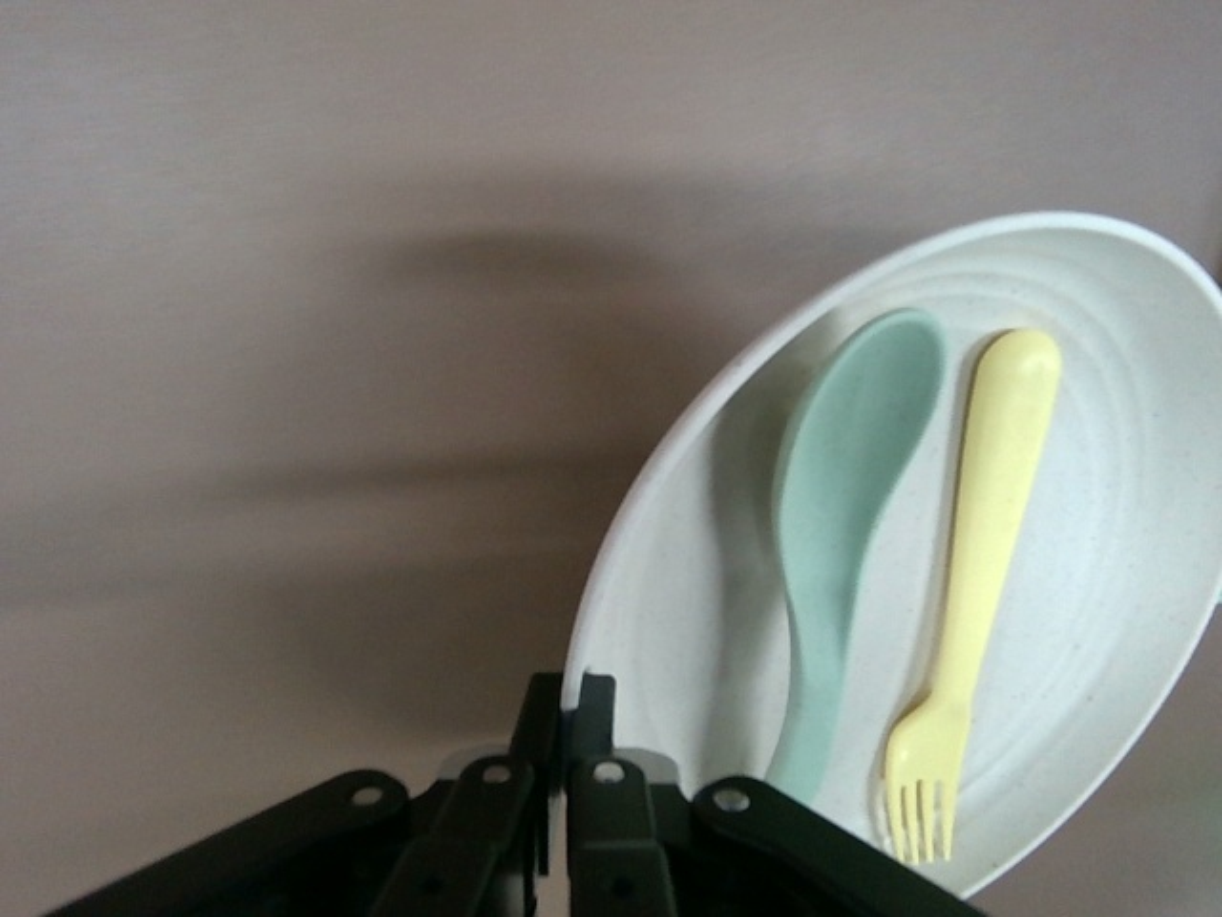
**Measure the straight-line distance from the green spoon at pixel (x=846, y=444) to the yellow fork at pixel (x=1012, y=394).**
The straight-line distance between the green spoon at pixel (x=846, y=444) and the yellow fork at pixel (x=1012, y=394) is 5.0 centimetres.

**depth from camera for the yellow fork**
The estimated depth of the yellow fork from the camera is 18.1 centimetres.

